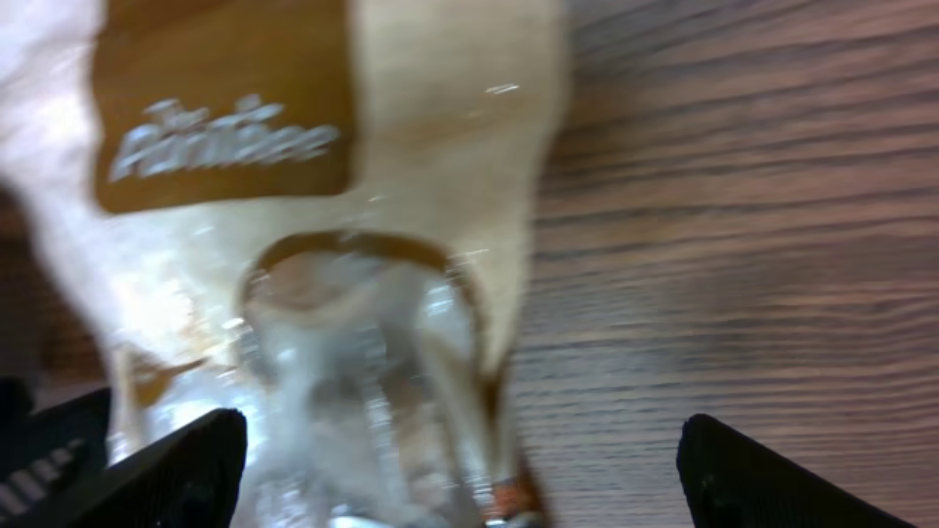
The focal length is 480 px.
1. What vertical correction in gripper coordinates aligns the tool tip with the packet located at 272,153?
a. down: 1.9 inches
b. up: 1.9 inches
b
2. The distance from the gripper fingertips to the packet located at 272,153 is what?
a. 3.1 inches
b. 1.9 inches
a
